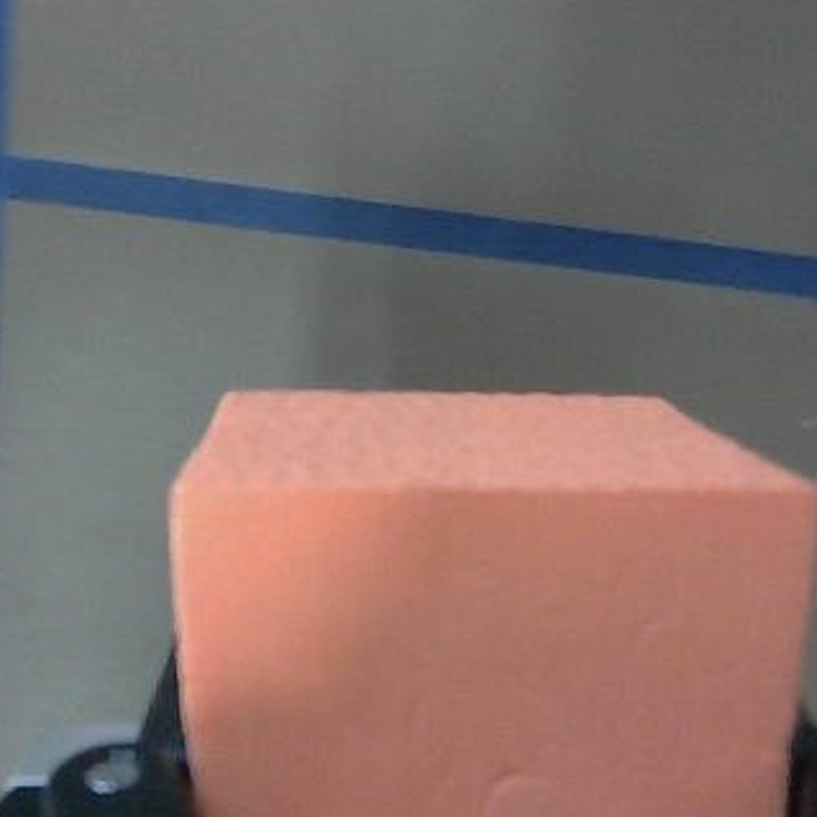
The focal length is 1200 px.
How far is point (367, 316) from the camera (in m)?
0.285
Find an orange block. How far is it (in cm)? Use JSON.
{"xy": [495, 628], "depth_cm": 10.5}
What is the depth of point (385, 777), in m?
0.107
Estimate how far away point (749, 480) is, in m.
0.108
